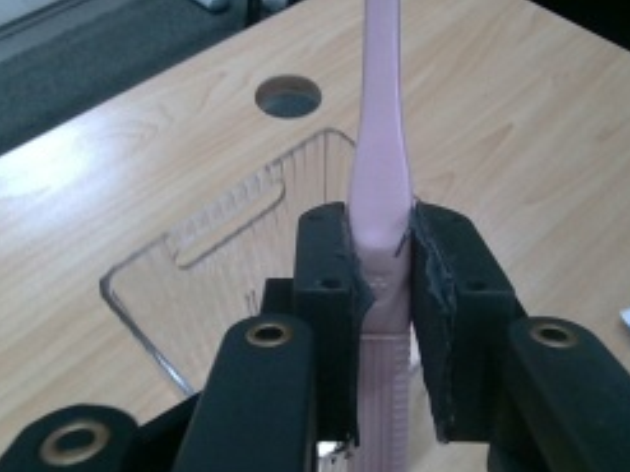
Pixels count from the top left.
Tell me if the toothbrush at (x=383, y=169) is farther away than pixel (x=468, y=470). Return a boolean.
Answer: False
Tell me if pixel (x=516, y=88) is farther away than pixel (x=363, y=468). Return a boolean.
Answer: True
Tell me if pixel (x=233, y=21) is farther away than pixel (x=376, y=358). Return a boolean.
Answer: True
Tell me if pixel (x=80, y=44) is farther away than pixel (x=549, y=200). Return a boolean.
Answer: True
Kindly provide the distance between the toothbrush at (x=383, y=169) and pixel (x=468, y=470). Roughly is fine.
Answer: 8 in
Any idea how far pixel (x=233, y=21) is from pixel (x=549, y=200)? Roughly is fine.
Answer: 52 in
